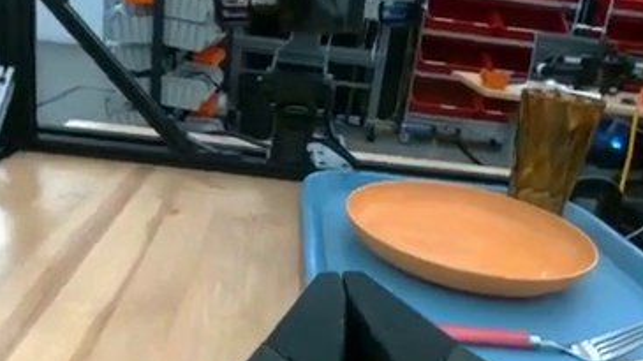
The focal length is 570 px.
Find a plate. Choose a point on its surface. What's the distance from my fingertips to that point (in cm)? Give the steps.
Where the fingertips would meet: at (337, 293), depth ≈ 10.9 cm
Plate: at (471, 235), depth ≈ 61.8 cm
Forward = object depth - fingertip depth = 61.8 - 10.9 = 50.9 cm
Right of the fingertips ≈ 19.4 cm
Down from the fingertips ≈ 2.3 cm
Distance = √(forward² + right² + down²) = √(50.9² + 19.4² + 2.3²) = 54.5 cm
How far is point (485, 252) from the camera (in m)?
0.586
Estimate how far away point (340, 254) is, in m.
0.551
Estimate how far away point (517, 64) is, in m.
3.958
